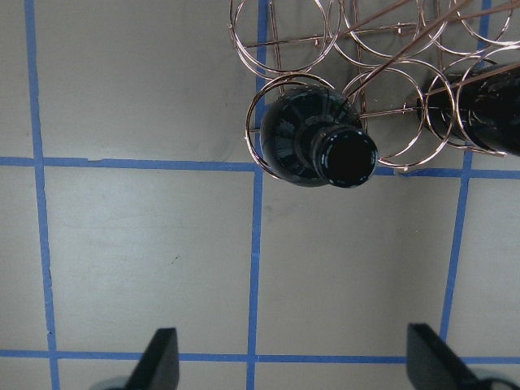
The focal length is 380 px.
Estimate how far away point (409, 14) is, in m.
0.394
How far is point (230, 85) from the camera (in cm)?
40.5
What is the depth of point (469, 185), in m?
0.432
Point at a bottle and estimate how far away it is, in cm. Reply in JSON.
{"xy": [314, 141], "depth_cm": 19.1}
